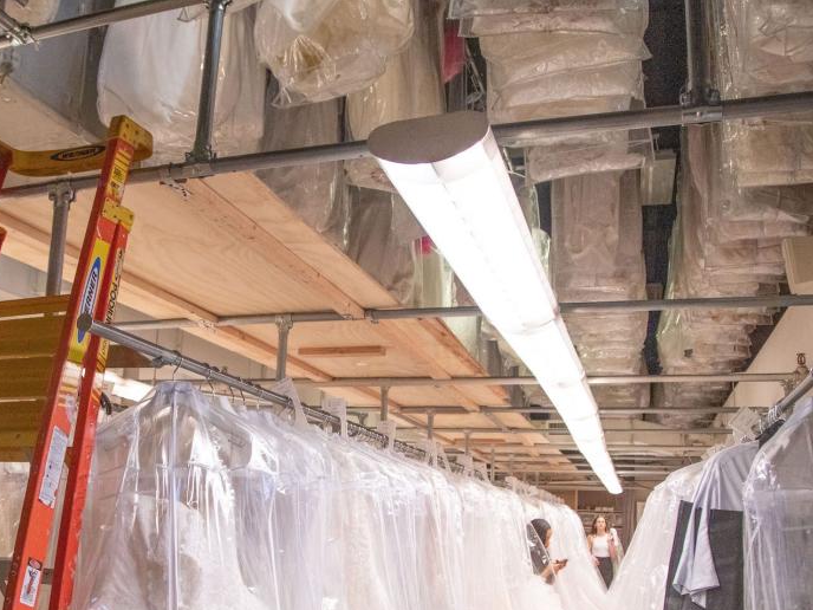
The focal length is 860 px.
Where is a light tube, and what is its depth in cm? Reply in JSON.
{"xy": [493, 254], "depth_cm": 244.0}
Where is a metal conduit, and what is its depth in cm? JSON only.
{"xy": [470, 311], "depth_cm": 352.3}
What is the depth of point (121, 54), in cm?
261.7
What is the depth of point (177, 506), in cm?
220.9
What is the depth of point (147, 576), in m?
2.155
